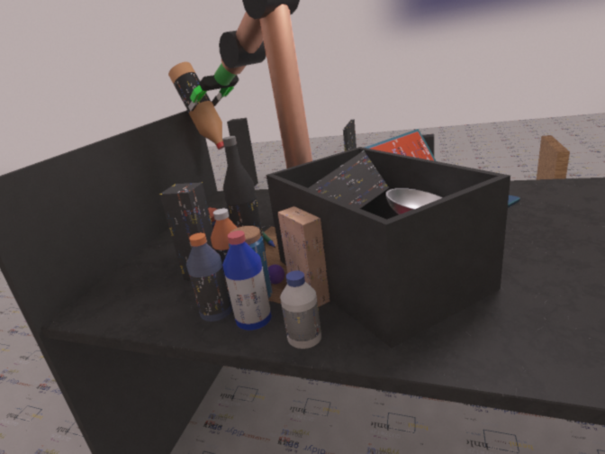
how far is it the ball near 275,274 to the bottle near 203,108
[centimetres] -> Around 73.0 centimetres.
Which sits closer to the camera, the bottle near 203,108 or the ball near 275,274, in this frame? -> The ball.
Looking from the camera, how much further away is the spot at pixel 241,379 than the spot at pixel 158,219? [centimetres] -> Around 33.1 centimetres.
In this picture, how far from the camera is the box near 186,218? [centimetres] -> Around 84.4 centimetres.
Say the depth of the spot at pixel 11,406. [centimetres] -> Around 150.8 centimetres.
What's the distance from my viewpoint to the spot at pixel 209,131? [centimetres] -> Around 130.6 centimetres.
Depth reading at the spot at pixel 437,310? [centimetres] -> Around 68.4 centimetres.
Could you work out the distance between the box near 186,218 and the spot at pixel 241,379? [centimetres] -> Around 92.5 centimetres.
